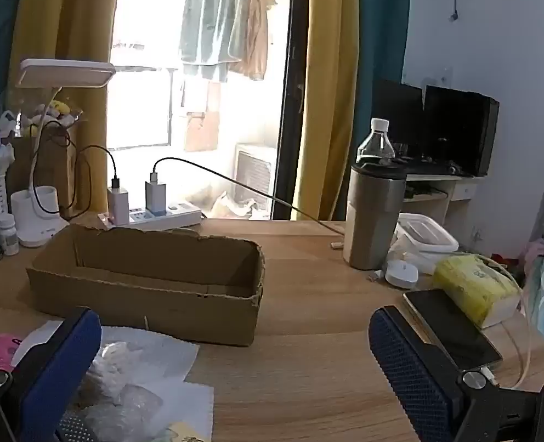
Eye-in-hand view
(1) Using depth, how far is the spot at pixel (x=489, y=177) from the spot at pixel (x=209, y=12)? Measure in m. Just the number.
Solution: 1.9
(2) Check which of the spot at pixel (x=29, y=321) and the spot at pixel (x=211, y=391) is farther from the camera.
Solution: spot at pixel (x=29, y=321)
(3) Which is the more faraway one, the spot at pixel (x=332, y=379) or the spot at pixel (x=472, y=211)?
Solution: spot at pixel (x=472, y=211)
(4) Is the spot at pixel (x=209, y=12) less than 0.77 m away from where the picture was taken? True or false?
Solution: false
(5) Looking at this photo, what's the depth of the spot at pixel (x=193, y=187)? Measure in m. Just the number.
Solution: 2.3
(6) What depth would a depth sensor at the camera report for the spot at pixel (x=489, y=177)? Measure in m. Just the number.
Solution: 1.8
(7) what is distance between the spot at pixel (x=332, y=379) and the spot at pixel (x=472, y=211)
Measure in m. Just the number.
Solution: 2.0
